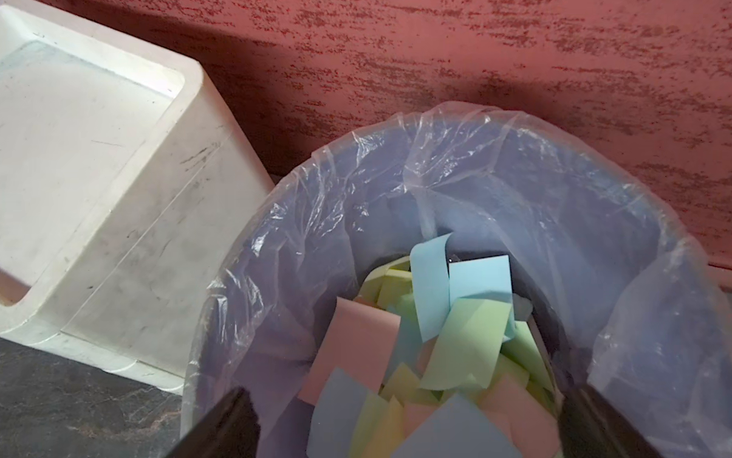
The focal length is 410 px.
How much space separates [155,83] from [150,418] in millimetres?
335

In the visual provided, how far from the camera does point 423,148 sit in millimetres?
248

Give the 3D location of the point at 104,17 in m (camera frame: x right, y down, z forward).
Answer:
(-0.279, -0.214, 0.447)

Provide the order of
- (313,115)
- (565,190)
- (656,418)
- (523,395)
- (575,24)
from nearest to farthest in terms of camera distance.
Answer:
(656,418)
(565,190)
(575,24)
(523,395)
(313,115)

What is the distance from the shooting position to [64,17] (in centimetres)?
35.7

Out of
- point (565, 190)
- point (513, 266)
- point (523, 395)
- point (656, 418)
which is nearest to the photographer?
point (656, 418)

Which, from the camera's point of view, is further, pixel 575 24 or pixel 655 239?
pixel 575 24

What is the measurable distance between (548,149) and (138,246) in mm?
278

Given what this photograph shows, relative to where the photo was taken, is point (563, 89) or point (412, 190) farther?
point (563, 89)

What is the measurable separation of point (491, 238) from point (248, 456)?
0.817ft

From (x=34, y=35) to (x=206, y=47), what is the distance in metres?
0.152

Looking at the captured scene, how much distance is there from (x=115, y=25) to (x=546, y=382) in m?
0.530

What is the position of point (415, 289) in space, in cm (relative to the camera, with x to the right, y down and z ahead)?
(3.9, 4.1, 31.8)

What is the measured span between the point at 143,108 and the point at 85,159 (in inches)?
2.13

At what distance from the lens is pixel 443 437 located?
0.267 meters

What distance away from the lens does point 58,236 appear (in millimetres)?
298

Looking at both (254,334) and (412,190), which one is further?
(412,190)

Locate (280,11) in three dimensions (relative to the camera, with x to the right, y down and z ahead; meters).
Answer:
(-0.074, -0.178, 0.348)

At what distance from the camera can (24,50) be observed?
406mm

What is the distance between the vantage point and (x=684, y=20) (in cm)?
23.3

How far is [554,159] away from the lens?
220 millimetres

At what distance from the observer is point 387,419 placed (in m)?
0.279

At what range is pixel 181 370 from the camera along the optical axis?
39.8 centimetres
